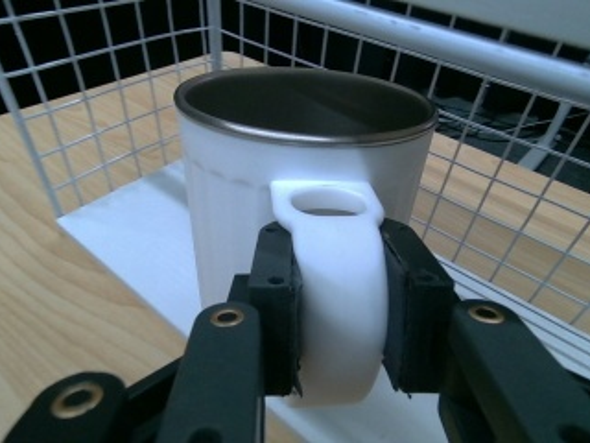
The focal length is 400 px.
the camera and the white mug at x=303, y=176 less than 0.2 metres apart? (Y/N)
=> Y
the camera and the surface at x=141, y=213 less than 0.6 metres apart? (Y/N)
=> Y
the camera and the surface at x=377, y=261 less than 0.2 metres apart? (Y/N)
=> Y
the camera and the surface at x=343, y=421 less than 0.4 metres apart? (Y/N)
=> Y
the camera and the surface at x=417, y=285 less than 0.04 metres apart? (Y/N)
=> N
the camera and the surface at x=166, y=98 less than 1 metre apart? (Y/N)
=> Y
